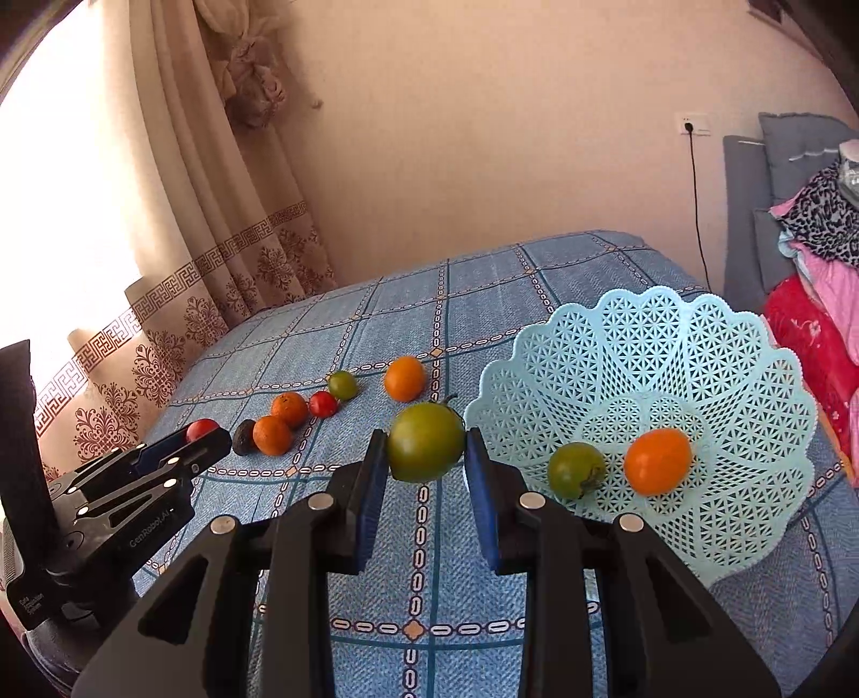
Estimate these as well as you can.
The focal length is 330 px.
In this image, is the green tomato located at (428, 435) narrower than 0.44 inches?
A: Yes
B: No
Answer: B
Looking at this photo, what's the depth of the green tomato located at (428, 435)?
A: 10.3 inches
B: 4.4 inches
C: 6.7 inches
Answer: B
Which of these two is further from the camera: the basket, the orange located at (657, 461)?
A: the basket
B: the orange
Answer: A
